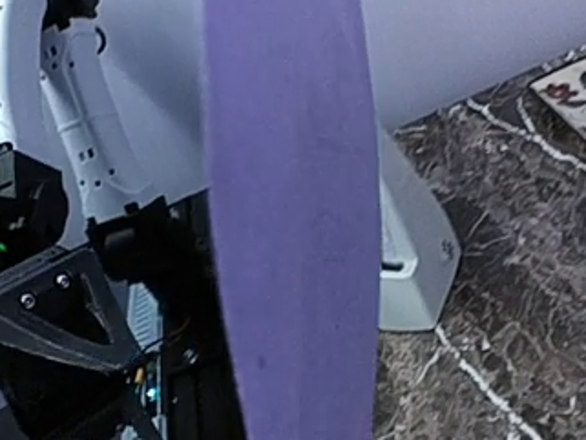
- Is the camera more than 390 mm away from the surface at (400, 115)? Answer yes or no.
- yes
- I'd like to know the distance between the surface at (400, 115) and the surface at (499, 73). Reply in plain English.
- The direct distance between the surface at (400, 115) and the surface at (499, 73) works out to 155 mm.
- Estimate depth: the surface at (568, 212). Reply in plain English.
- The distance between the lens and the surface at (568, 212) is 570 mm.
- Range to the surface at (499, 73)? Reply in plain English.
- The photo places the surface at (499, 73) at a depth of 827 mm.
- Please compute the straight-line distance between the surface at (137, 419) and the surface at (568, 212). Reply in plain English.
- A straight line from the surface at (137, 419) to the surface at (568, 212) would be 446 mm long.
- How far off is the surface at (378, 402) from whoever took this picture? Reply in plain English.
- The distance between the camera and the surface at (378, 402) comes out to 504 mm.
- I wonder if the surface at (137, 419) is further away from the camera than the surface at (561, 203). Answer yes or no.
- no
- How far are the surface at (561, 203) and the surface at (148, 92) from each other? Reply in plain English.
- The distance from the surface at (561, 203) to the surface at (148, 92) is 506 mm.
